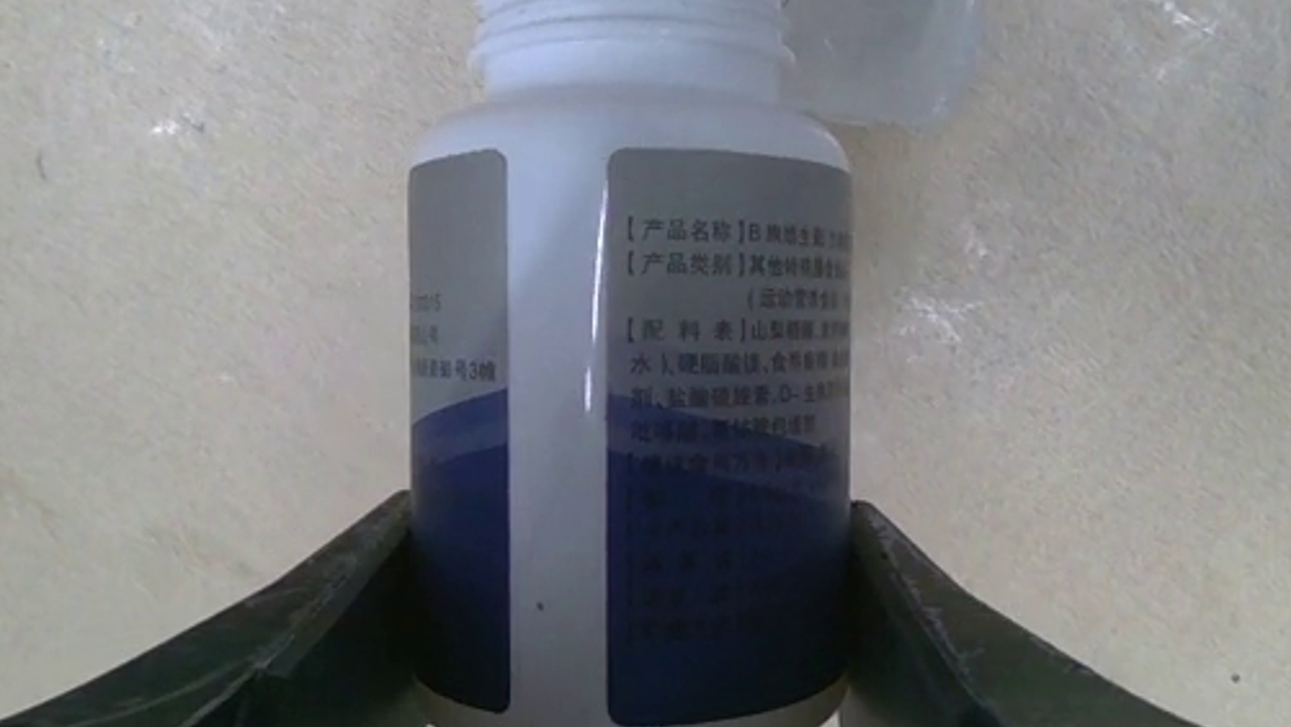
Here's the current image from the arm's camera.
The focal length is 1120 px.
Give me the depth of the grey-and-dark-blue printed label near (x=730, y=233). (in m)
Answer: Roughly 0.101 metres from the viewpoint.
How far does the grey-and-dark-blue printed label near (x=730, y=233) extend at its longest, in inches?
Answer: Somewhere around 2.1 inches.
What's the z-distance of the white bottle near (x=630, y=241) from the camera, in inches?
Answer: Looks like 3.9 inches.
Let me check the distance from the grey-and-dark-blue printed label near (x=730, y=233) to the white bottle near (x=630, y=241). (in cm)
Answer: approx 0.9 centimetres
